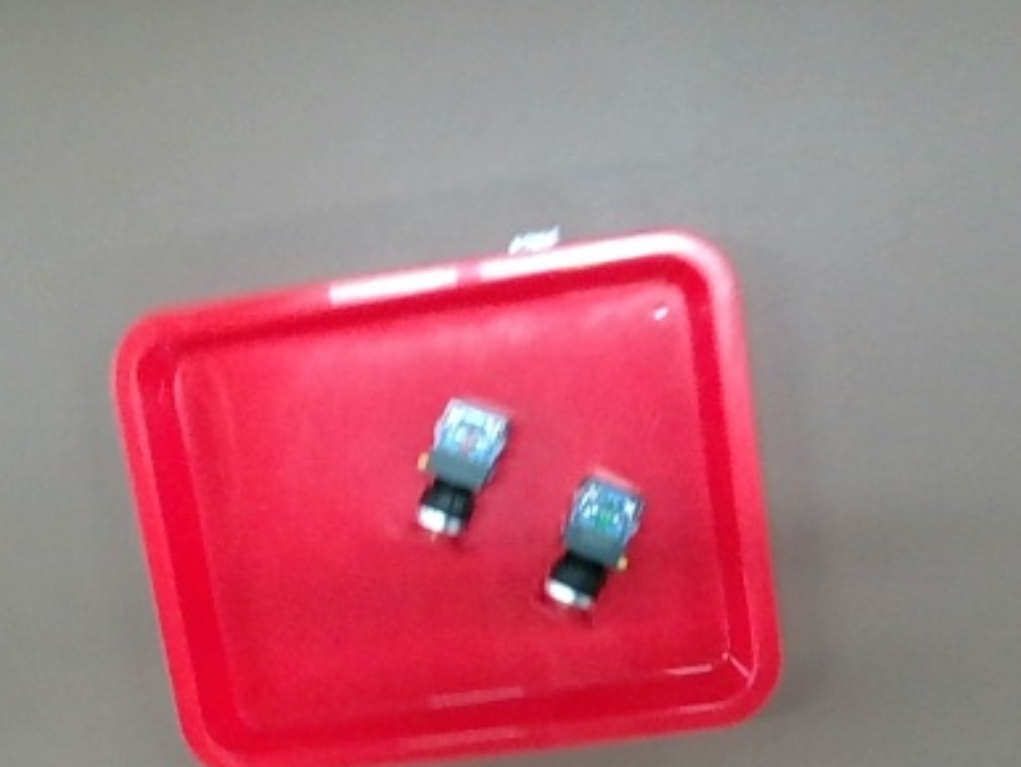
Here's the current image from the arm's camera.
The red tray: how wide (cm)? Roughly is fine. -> 33 cm
